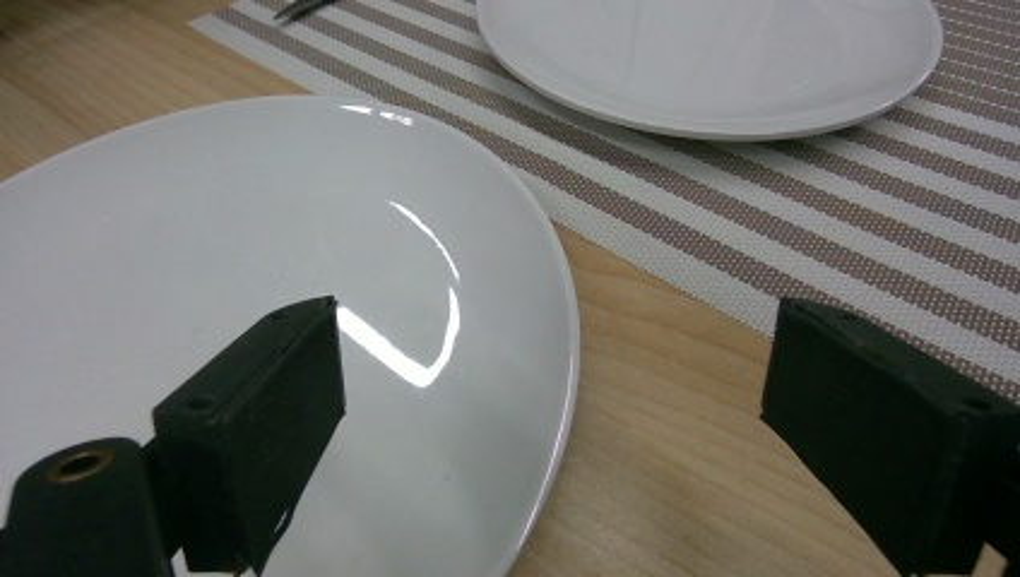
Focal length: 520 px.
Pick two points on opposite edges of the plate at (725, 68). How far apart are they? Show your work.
Actual size ~ 16.3 cm
Edges: (508, 69), (932, 69)
Apparent size = 932 - 508 = 424 px
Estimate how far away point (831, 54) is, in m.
0.23
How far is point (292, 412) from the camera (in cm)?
7.4
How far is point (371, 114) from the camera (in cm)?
18.8
